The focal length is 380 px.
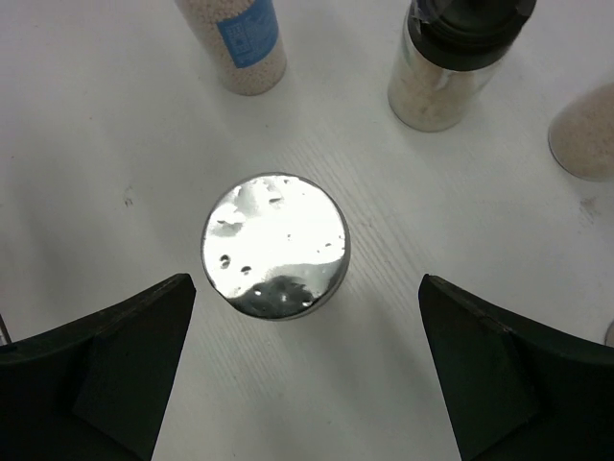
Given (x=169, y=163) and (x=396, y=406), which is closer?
(x=396, y=406)

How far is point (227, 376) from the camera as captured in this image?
279mm

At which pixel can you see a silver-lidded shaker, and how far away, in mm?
(275,246), 141 mm

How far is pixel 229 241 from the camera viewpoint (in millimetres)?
143

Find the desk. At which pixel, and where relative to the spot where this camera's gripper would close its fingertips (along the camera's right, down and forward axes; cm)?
[115,115], offset (-16.0, -11.7, 17.0)

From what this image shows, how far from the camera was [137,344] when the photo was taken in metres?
0.103

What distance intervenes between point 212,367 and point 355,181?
17.7cm

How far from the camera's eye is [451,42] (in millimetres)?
191

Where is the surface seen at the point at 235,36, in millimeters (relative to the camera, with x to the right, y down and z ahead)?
(-43, -121, 237)

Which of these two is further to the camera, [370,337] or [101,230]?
[101,230]

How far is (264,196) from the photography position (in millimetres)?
145

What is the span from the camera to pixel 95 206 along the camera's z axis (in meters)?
0.309

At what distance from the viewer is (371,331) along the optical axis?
0.275 m

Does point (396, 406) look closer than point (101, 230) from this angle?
Yes

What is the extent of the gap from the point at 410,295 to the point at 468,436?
0.176 m

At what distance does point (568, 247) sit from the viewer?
27.1 cm

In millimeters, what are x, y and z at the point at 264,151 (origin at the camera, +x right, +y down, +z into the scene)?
(-31, -62, 302)

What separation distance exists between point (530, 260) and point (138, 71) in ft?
1.145

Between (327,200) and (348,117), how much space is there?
0.177 m
